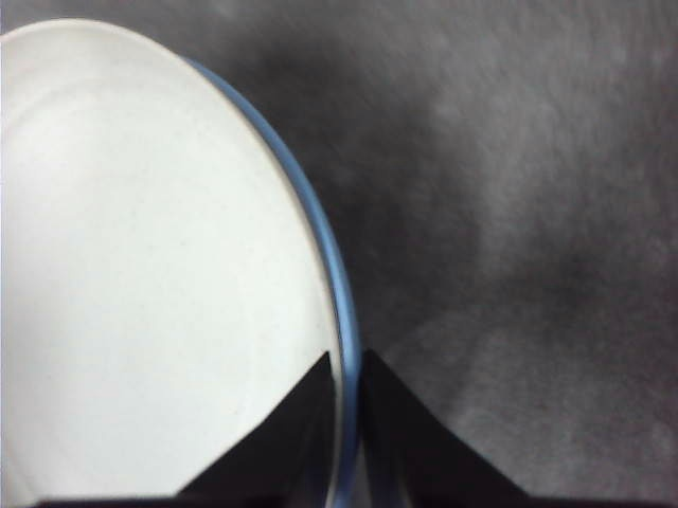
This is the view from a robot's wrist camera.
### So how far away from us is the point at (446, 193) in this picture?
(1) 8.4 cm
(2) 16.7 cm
2

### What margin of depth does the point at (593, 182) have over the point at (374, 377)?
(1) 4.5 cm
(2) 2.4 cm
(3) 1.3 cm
1

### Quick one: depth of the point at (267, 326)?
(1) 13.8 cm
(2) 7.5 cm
1

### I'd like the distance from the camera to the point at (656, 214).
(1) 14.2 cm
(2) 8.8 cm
1

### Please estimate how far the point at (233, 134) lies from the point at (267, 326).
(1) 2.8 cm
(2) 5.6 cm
2

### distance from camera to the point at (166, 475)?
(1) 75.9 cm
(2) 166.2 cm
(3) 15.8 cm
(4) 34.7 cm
3

